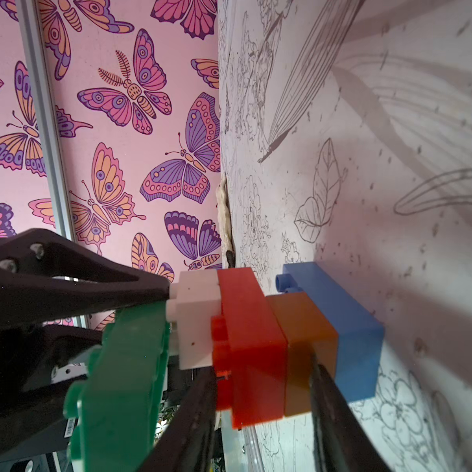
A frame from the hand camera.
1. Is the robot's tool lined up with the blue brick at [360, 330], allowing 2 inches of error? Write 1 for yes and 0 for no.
1
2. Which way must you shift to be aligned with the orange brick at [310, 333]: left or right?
right
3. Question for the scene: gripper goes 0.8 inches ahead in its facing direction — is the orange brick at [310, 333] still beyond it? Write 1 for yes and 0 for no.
0
